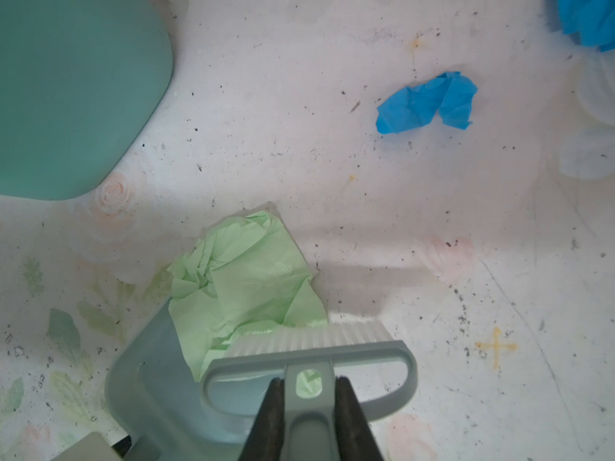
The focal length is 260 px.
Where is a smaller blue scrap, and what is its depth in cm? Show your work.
Position in the image: (408, 110)
Endpoints: (381, 104), (471, 100)
Size in pixels = sqrt((471 - 381)^2 + (104 - 100)^2) = 90 px
True size: about 5.8 cm
Distance = focal length * true size / size in pixels = 260 * 5.8 / 90 = 16.8 cm
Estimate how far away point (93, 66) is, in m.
0.165
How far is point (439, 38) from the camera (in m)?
0.188
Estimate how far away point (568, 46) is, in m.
0.174
